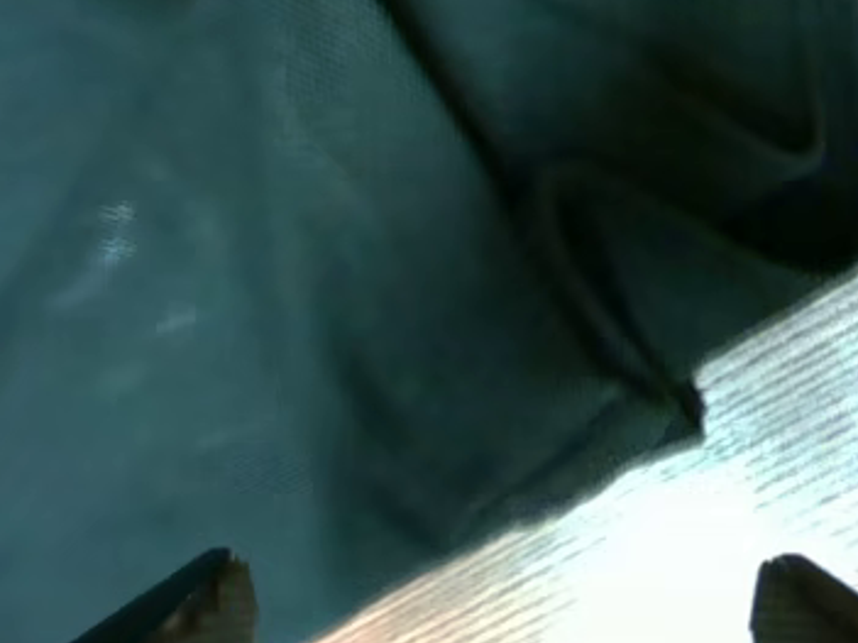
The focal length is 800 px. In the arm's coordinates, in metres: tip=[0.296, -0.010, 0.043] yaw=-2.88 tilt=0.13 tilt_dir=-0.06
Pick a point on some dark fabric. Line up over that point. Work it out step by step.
Dark fabric: at (282, 184)
Spot straight below the gripper: (537, 391)
Offset right in the picture ≈ -0.044 m
Offset up in the picture ≈ 0.036 m
Picture right, in the arm's axes = (cos(yaw), sin(yaw)) = (cos(-2.88), sin(-2.88)) = (-0.966, -0.259)
Picture up, in the arm's axes = (-sin(yaw), cos(yaw)) = (0.259, -0.966)
Move = offset right · picture right + offset up · picture up = -0.044 · (-0.966, -0.259) + 0.036 · (0.259, -0.966) = (0.052, -0.023) m
Target = tip + move = (0.296, -0.010) + (0.052, -0.023) = (0.348, -0.033) m
Distance to move = √(0.052² + (-0.023)²) = 0.057 m
Lined up to begin with (within 0.02 m)? 0.057 ≥ 0.02, so no
